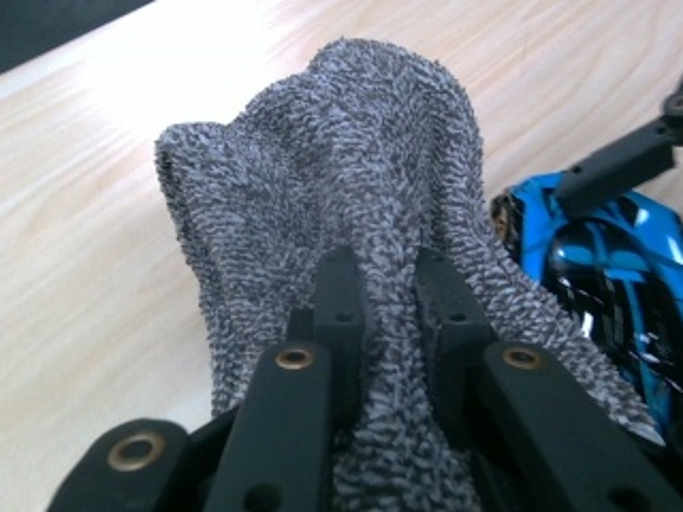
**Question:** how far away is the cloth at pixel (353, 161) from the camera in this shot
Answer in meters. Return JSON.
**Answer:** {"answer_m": 0.091}

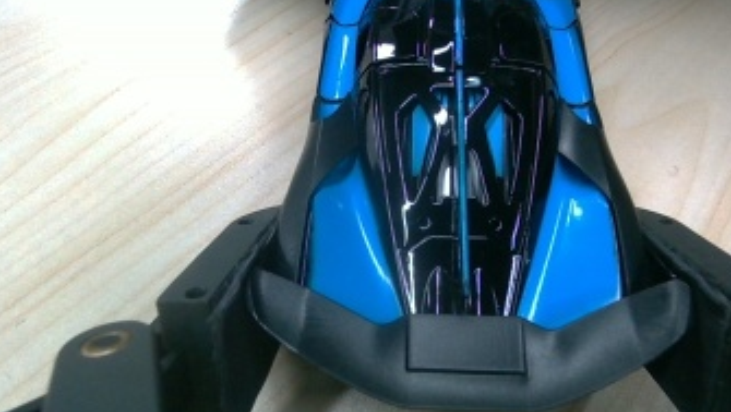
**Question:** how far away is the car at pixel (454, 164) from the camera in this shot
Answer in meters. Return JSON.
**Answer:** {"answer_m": 0.077}

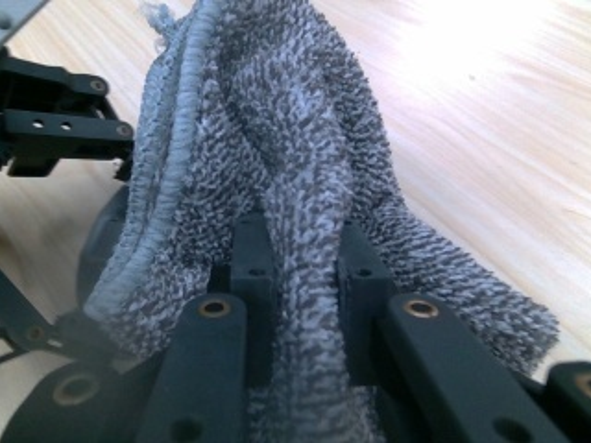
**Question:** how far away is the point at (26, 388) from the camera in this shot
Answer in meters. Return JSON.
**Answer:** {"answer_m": 0.150}

